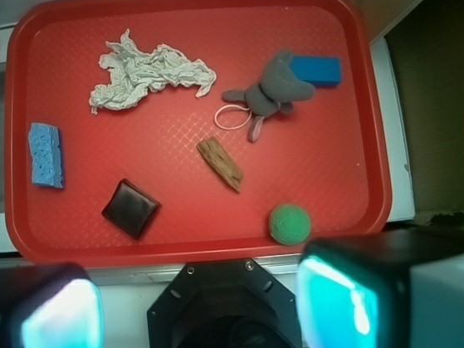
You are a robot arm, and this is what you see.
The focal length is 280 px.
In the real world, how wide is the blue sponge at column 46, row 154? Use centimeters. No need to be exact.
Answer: 3 centimeters
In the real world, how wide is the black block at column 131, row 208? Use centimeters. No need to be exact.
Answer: 4 centimeters
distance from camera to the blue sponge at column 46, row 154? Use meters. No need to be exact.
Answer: 0.27 meters
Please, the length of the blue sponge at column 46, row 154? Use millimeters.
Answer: 64 millimeters
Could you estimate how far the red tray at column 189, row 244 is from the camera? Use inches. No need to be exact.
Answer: 11 inches
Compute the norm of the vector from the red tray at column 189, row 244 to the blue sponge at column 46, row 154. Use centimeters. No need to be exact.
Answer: 17 centimeters
